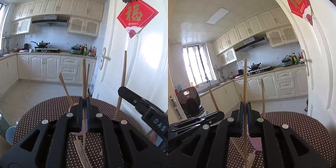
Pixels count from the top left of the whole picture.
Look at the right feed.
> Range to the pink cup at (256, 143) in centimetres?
20.8
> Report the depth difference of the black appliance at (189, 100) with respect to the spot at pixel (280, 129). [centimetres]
57.3
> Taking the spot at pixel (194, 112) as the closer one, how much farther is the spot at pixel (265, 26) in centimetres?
82.2
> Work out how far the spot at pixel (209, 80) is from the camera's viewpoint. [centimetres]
199.3
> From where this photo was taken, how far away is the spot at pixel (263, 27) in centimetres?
152.7
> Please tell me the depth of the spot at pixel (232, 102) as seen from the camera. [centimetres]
205.0
